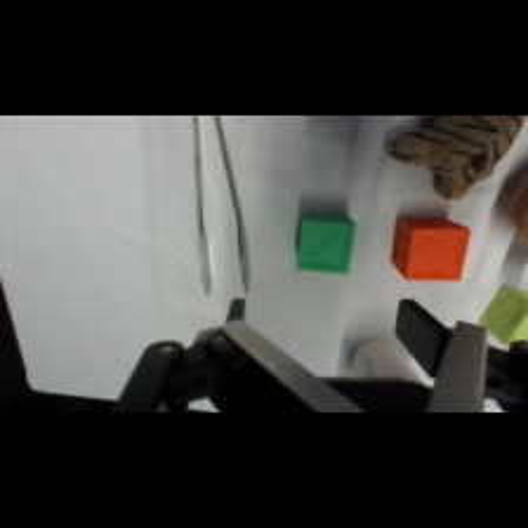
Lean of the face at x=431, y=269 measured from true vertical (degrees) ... 89 deg
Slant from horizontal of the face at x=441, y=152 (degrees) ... 47 deg
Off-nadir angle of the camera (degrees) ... 20 deg
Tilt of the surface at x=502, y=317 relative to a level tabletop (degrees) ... 89 deg
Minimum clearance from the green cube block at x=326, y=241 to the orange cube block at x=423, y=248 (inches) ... 2.1 inches
